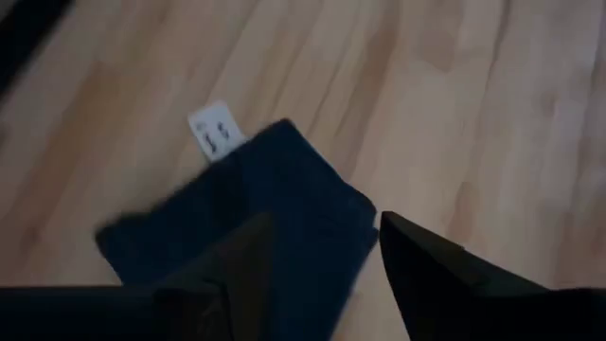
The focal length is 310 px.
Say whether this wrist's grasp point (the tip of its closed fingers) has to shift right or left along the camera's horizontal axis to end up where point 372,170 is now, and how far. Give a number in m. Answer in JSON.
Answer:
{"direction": "right", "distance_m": 0.051}

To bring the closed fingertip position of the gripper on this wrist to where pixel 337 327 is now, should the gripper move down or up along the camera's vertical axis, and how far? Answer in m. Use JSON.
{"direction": "down", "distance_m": 0.107}

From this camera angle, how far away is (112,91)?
245mm

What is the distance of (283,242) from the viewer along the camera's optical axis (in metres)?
0.25

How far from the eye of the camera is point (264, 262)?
8.9cm

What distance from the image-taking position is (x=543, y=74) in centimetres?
34.9

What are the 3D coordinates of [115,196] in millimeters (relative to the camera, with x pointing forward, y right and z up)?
(231, -144, -18)

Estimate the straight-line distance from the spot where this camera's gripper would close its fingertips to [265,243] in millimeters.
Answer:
30

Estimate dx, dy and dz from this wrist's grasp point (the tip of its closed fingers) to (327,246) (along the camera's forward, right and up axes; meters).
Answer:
(0.149, 0.008, -0.043)

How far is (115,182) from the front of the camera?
0.23 metres

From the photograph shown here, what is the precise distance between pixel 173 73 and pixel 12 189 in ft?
0.47

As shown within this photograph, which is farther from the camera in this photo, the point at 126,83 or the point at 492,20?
the point at 492,20

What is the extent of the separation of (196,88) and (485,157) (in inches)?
11.26

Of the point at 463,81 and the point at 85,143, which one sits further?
the point at 463,81

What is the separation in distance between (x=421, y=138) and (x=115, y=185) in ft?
0.89

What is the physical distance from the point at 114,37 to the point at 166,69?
0.05m

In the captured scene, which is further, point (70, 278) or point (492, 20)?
point (492, 20)

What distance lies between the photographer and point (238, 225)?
24.6 cm

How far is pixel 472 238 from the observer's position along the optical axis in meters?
0.29

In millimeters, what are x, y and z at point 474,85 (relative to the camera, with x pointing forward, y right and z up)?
(324, 180, 93)

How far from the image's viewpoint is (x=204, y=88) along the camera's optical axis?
0.26 meters

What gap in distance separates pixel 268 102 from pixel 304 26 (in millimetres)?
87

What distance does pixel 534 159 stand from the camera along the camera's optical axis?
0.32 metres

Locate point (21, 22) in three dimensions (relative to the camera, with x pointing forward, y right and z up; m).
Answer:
(0.237, -0.221, 0.117)

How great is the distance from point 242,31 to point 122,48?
102 millimetres
